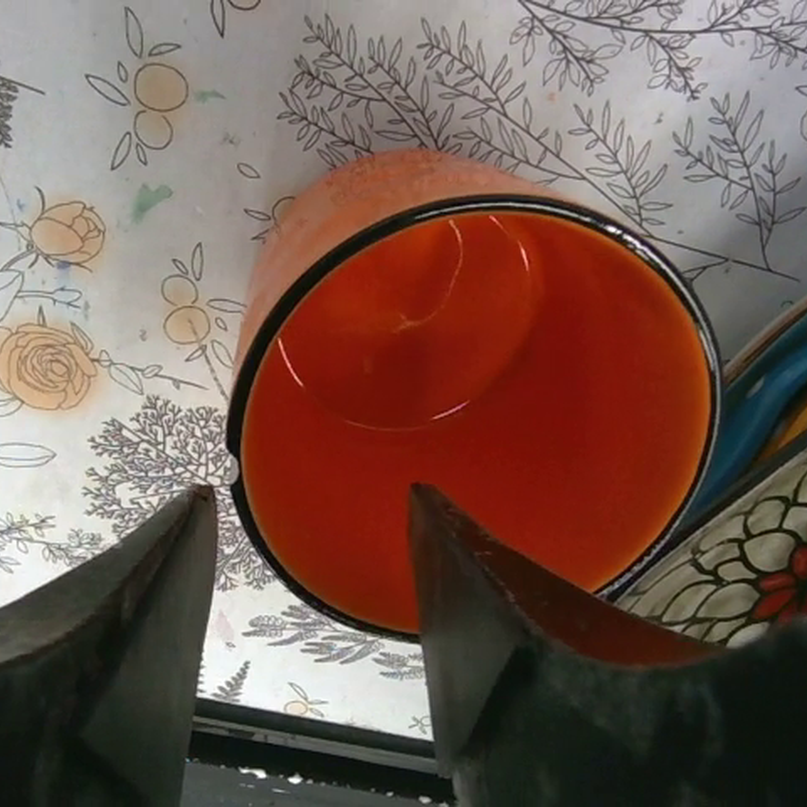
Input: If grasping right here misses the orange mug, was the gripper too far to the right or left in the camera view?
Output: left
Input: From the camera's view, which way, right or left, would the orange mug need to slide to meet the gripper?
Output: left
